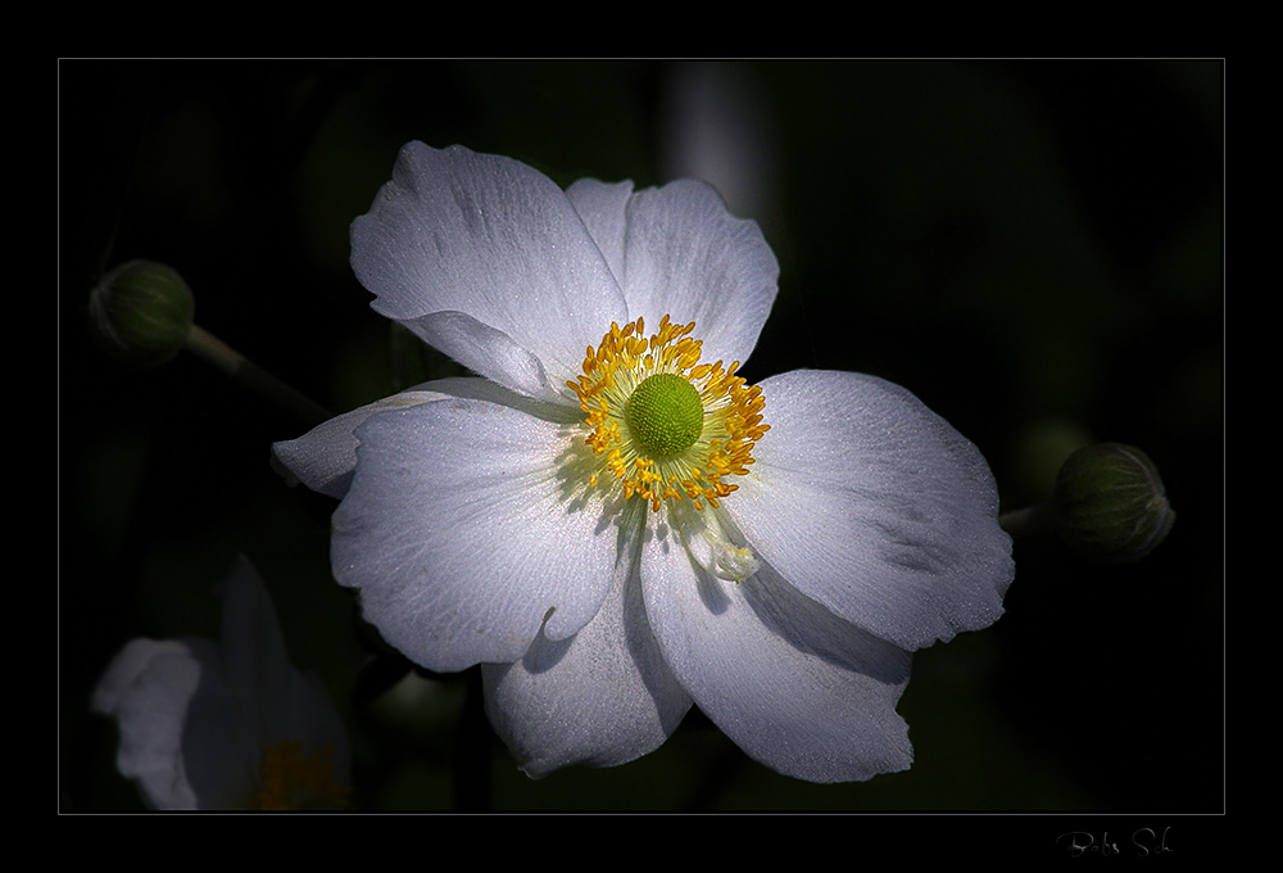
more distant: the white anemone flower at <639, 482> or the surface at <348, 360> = The surface at <348, 360>.
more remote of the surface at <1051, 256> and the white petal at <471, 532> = The surface at <1051, 256>.
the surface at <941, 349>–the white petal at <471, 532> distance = 3.1 inches.
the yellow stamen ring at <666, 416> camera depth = 6.2 inches.
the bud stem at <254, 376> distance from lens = 6.6 inches.
